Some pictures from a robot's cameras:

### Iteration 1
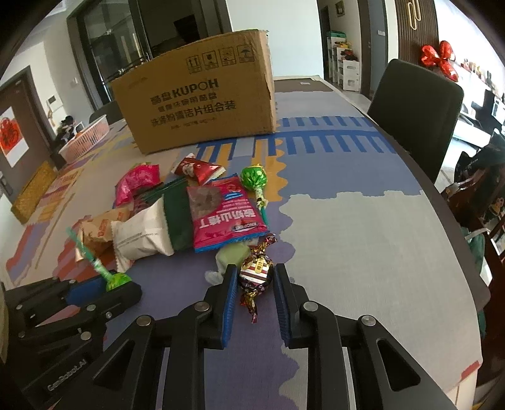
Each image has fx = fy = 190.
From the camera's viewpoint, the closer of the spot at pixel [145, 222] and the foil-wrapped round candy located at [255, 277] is the foil-wrapped round candy located at [255, 277].
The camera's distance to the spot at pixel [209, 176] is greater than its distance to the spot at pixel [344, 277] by 7.7 centimeters.
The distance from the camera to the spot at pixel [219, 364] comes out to 9.2 centimeters.

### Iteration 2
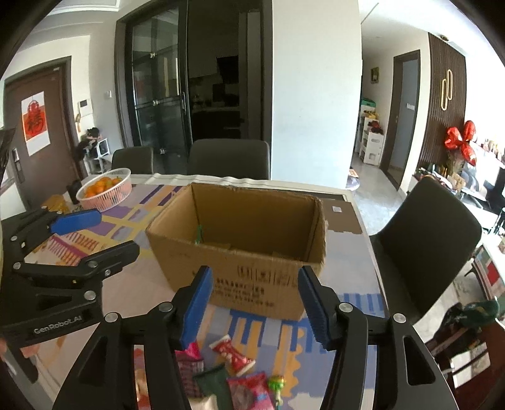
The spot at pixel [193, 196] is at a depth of 34.8 centimeters.
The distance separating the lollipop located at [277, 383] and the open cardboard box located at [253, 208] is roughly 27.6 centimeters.
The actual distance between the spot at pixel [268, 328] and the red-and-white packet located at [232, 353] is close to 7.3 centimeters.

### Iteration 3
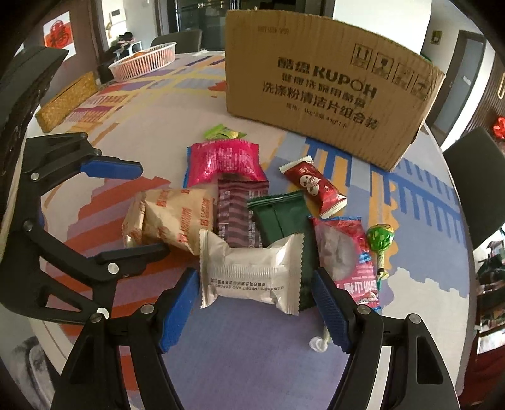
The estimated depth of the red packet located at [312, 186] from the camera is 15.7 centimeters.
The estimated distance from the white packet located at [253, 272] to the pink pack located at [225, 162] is 10.0 centimeters.
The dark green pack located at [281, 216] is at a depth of 14.1 centimeters.
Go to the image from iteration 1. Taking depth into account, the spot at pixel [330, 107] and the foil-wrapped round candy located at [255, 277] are 33.9 centimeters apart.
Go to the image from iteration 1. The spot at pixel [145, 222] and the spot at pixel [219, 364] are 11.3 centimeters apart.
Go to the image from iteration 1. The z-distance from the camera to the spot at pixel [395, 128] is 48.6 centimeters.
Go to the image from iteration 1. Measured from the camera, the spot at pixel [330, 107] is 30.3 centimeters away.
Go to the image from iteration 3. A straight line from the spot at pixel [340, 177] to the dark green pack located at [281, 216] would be 9.3 centimeters long.
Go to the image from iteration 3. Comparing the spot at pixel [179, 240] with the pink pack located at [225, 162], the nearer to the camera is the spot at pixel [179, 240].
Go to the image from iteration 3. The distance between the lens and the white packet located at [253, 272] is 10.2 centimeters.
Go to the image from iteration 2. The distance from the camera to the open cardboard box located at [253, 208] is 33.3 centimeters.
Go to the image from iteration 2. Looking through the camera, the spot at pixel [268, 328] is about 26.6 centimeters away.
